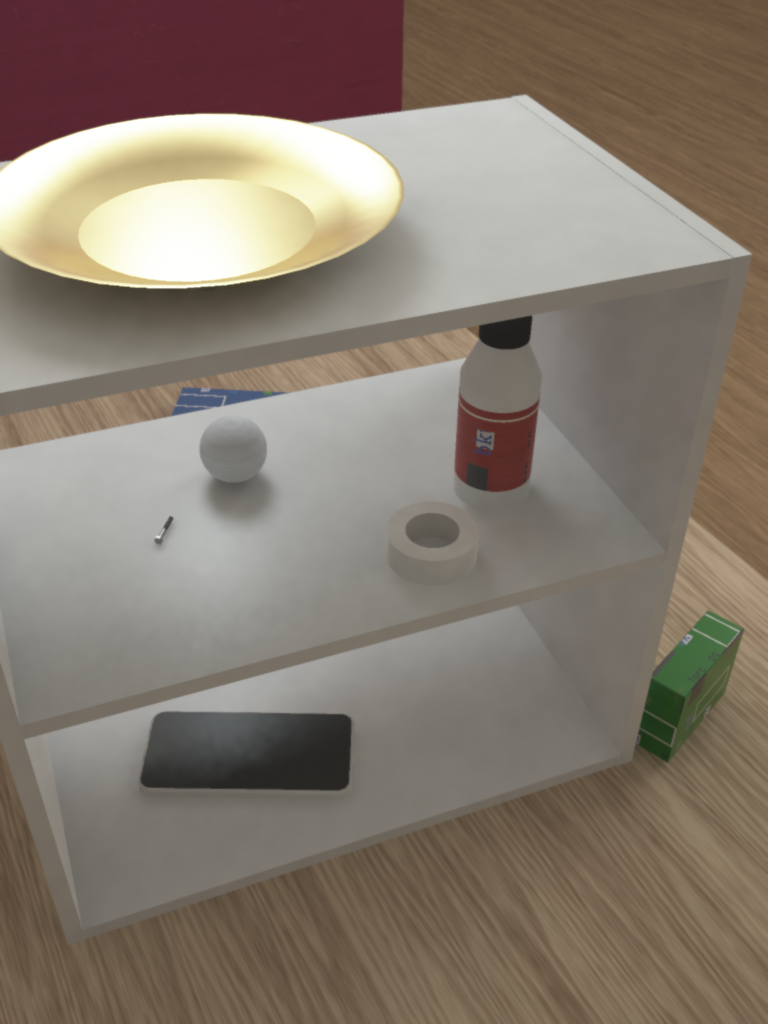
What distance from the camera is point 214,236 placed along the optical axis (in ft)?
1.779

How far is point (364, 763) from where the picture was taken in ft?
2.533

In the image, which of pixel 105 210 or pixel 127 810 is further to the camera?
pixel 127 810

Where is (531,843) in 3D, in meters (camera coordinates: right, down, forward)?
(0.098, 0.221, 0.735)

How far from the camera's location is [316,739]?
778 millimetres

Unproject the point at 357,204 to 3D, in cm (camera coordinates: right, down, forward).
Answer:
(-1.3, -15.4, 55.2)

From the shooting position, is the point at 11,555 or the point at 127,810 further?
the point at 127,810

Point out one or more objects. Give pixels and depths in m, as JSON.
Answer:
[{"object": "plate", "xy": [194, 201], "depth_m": 0.574}, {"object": "phone", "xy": [248, 755], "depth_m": 0.766}]

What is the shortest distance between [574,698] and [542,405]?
0.221m

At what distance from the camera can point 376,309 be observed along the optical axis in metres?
0.495

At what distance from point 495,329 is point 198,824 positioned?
0.379 meters

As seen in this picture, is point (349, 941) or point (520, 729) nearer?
point (349, 941)

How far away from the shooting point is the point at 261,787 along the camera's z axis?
746 millimetres

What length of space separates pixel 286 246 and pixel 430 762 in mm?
395

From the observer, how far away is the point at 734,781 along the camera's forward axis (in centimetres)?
77.6

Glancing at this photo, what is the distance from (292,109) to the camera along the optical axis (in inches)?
47.40

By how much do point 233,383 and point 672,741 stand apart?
0.615 meters

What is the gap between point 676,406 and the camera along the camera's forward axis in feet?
2.013
